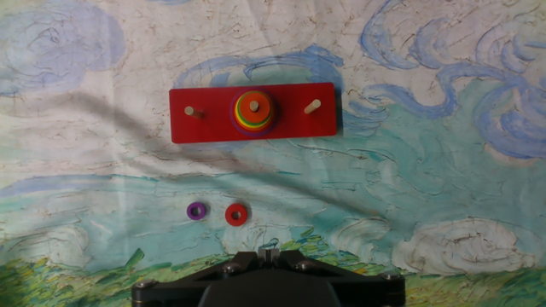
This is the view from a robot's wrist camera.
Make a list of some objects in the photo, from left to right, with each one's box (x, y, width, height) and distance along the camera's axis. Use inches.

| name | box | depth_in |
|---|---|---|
| red wooden peg board | [170, 83, 167, 60] | 16.1 |
| red ring | [225, 204, 22, 23] | 16.6 |
| colorful stacked rings | [232, 90, 44, 46] | 14.7 |

